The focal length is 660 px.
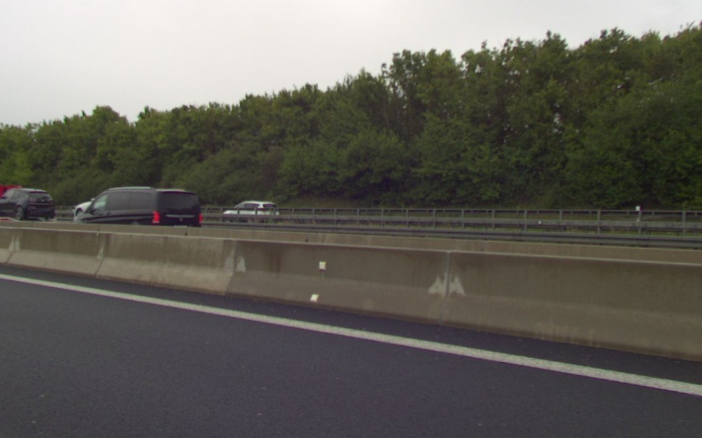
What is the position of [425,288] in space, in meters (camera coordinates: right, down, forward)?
(0.84, 0.78, 7.71)

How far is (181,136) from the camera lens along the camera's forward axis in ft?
234

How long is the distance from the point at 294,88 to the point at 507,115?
2783 cm

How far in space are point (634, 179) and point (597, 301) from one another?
36788mm

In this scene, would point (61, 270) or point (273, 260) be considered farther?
point (61, 270)

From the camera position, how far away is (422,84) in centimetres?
5360

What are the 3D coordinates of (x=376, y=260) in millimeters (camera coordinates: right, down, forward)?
(301, 498, 8182)

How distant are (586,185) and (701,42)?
11.6 meters

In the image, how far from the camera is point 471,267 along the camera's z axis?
740cm

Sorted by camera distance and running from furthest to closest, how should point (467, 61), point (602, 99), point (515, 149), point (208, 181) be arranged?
point (208, 181) → point (467, 61) → point (515, 149) → point (602, 99)

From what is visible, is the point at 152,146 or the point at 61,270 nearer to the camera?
the point at 61,270

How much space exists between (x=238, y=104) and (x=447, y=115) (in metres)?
30.2

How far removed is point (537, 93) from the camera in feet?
156

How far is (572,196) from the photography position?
4393 centimetres

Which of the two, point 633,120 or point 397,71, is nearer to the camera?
point 633,120

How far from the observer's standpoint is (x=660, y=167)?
39.8m

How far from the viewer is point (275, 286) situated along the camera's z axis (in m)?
9.03

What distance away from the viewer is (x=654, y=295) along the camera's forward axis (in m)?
6.34

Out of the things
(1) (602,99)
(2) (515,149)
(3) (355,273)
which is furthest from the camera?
(2) (515,149)

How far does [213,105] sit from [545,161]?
4061cm

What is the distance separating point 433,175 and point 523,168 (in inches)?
249

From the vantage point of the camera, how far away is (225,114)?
2814 inches

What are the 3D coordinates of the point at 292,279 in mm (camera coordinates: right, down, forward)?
(-797, 789, 8936)
